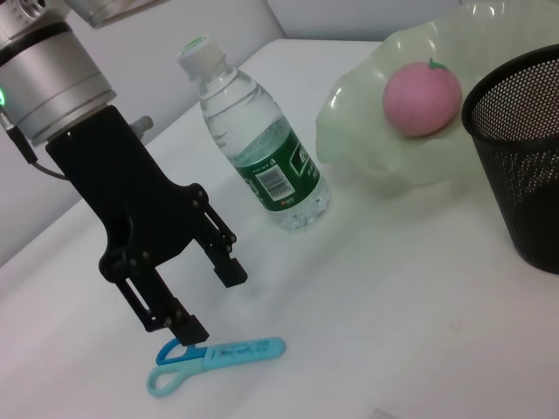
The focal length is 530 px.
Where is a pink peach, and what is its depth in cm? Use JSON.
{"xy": [422, 92], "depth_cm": 43.8}
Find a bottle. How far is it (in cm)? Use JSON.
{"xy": [259, 166], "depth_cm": 42.6}
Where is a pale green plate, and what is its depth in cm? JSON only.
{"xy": [367, 152], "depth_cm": 47.5}
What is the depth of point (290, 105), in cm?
67.0
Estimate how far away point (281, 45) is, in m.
0.847
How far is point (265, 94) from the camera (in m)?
0.421
